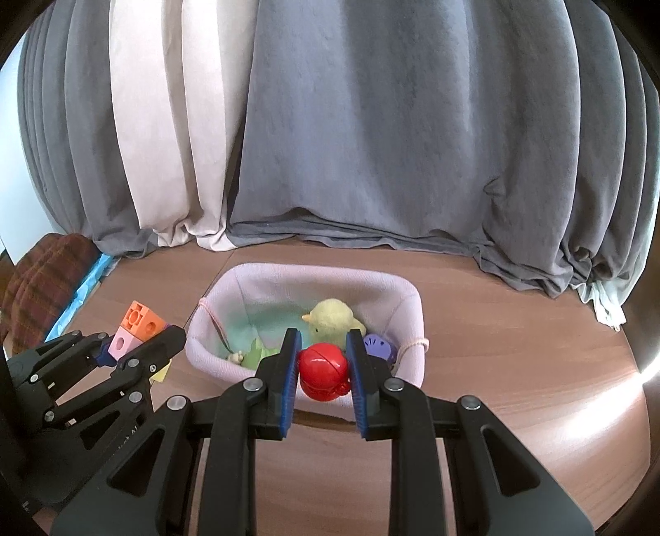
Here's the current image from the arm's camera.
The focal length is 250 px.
[request] Distance from point x=489, y=143 to the glossy red rounded toy seen at x=323, y=371? Roughly is fine.
[reply] 0.44 m
[request] Is point x=342, y=216 out past 1 m from the camera?
[reply] Nope
[request] please estimate depth for point x=250, y=101
Roughly is fine.
[reply] 0.31 m
